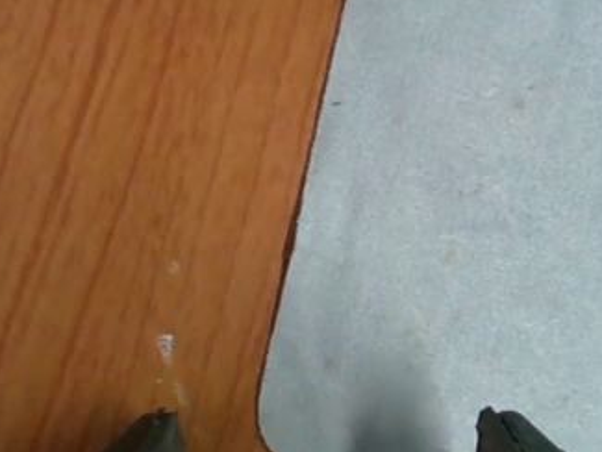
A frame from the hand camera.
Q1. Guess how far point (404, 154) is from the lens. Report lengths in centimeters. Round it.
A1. Approximately 11 centimeters.

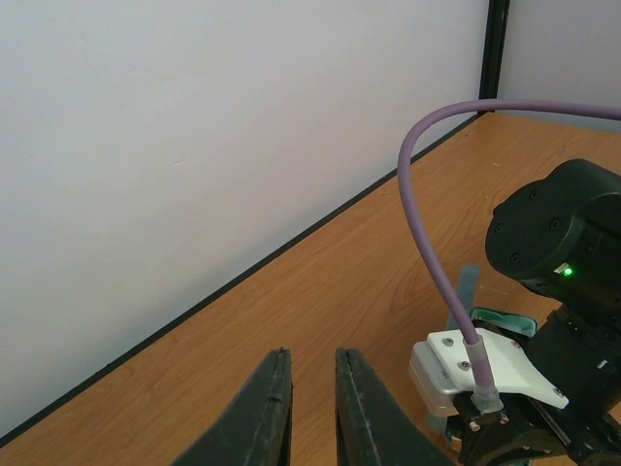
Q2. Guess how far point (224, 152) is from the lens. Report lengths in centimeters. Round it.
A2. Approximately 48 centimeters.

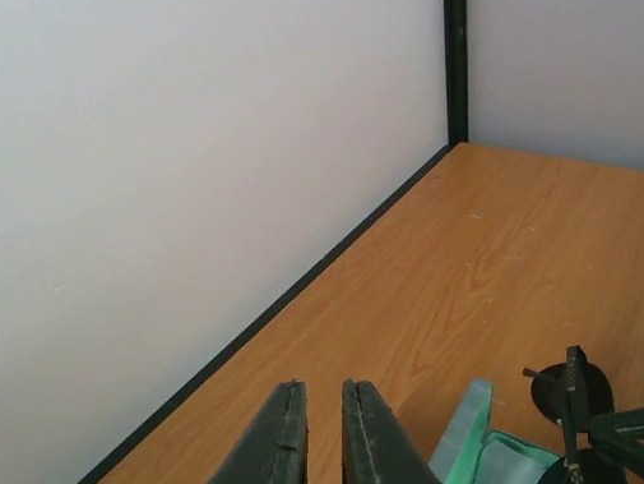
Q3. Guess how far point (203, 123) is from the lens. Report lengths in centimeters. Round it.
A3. Approximately 51 centimeters.

